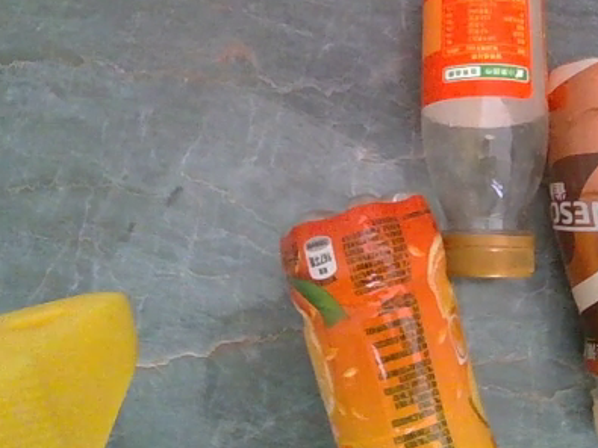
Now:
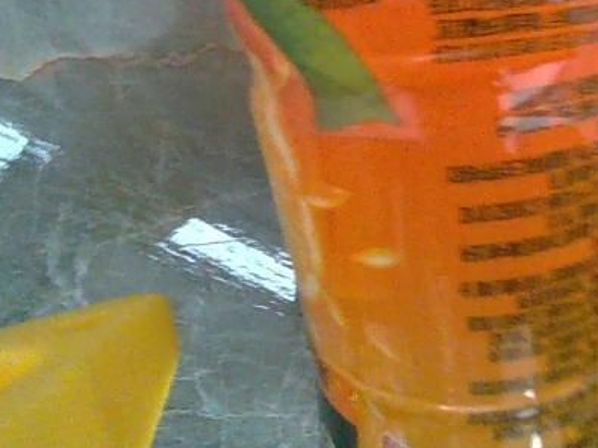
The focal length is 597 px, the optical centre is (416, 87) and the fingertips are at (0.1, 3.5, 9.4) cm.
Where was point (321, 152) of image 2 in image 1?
[327, 336]
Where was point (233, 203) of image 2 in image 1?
[299, 411]
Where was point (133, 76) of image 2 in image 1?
[253, 348]
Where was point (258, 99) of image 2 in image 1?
[306, 329]
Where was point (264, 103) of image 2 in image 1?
[308, 328]
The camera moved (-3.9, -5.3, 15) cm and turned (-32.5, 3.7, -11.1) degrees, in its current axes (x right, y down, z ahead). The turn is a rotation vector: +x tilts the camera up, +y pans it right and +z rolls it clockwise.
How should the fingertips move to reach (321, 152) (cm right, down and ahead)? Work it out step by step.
In image 1: (327, 336)
Lens distortion: small
Corrected for the turn = (327, 336) rotated by (32.5, -3.7, 11.1) degrees = (281, -39)
Parallax in y = -39 - 152 = -191 px
Pixels from centre = -39 - 87 = -126 px
Depth = (focal length * move down - pixels from centre * move ahead) / parallax = (597 * (-5.3) - (-126) * 15) / (-191) = (-3164.1 - (-1890)) / (-191) = -1274.1 / (-191) = 6.7 cm
Right of the camera = (x - centre x) * depth / focal length = (321 - 416) * 6.7 / 597 = -1.1 cm
Down from the camera = (y - centre y) * depth / focal length = (152 - 87) * 6.7 / 597 = 0.7 cm
Offset = (right, down, depth) - fingertips = (-1.1, 0.7, 6.7) - (0.1, 3.5, 9.4) = (-1.2, -2.8, -2.7) cm
Is that point where the fingertips would close? no
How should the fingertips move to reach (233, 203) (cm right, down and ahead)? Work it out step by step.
In image 1: (299, 411)
Lens distortion: small
Corrected for the turn = (299, 411) rotated by (32.5, -3.7, 11.1) degrees = (250, 20)
Parallax in y = 20 - 203 = -183 px
Pixels from centre = 20 - 87 = -67 px
Depth = (focal length * move down - pixels from centre * move ahead) / parallax = (597 * (-5.3) - (-67) * 15) / (-183) = (-3164.1 - (-1005)) / (-183) = -2159.1 / (-183) = 11.8 cm
Right of the camera = (x - centre x) * depth / focal length = (233 - 416) * 11.8 / 597 = -3.6 cm
Down from the camera = (y - centre y) * depth / focal length = (203 - 87) * 11.8 / 597 = 2.3 cm
Offset = (right, down, depth) - fingertips = (-3.6, 2.3, 11.8) - (0.1, 3.5, 9.4) = (-3.7, -1.2, 2.4) cm
Is that point where the fingertips would close? no
